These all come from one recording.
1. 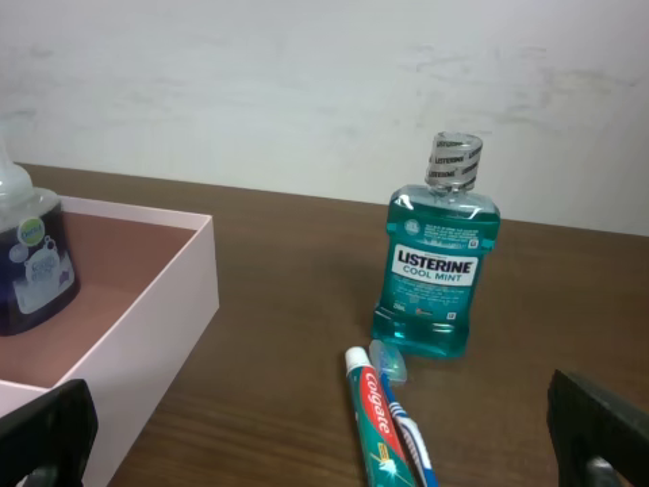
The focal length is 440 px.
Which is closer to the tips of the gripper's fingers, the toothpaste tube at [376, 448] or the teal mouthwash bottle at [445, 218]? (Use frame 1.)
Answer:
the toothpaste tube
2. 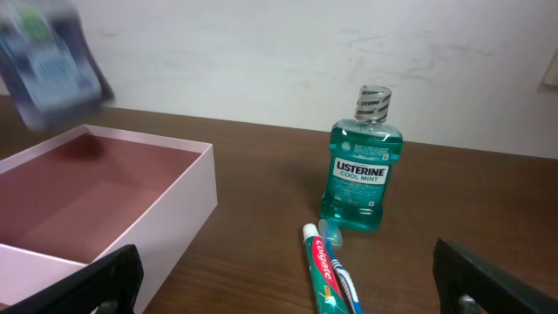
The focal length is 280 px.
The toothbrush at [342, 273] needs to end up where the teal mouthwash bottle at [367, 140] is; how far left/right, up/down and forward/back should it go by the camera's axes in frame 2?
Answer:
3.0 cm to the right, then 13.2 cm up, then 1.7 cm forward
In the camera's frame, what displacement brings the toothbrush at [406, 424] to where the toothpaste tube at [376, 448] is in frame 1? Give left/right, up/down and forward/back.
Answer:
2.2 cm to the left, then 0.7 cm down, then 1.8 cm back
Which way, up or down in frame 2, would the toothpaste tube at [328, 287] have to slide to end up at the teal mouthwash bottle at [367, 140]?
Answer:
up
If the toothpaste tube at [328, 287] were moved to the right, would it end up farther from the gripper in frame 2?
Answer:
yes
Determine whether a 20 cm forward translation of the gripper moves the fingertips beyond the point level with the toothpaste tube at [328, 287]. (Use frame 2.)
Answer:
yes
